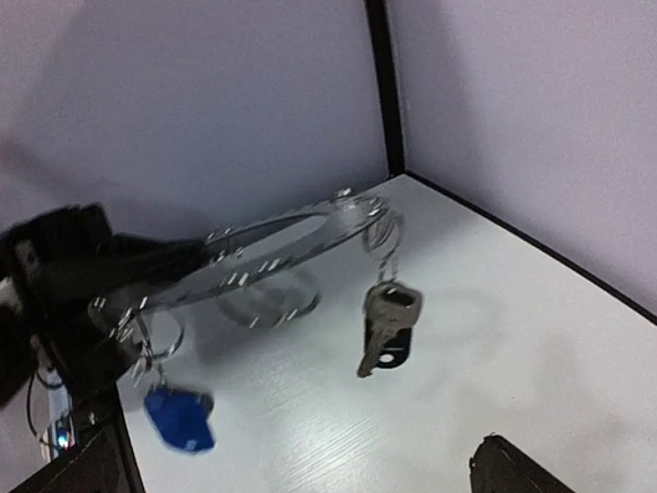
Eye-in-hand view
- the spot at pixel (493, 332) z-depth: 561 millimetres.
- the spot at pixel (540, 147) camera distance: 615 millimetres.
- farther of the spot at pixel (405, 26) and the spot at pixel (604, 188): The spot at pixel (405, 26).
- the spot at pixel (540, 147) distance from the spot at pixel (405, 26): 362 millimetres.
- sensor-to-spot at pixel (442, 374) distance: 520 millimetres.
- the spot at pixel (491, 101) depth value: 667 millimetres.
